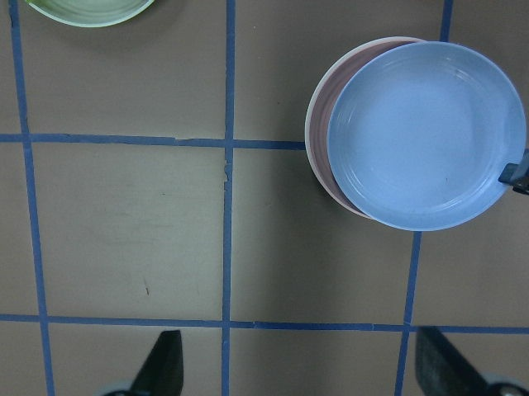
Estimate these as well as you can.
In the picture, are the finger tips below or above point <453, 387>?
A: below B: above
B
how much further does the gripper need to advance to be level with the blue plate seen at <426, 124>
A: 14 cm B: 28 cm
B
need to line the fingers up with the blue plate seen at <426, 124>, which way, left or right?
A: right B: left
A
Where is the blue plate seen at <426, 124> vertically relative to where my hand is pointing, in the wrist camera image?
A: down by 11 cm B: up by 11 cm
B
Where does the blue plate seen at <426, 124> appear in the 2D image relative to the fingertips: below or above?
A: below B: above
B
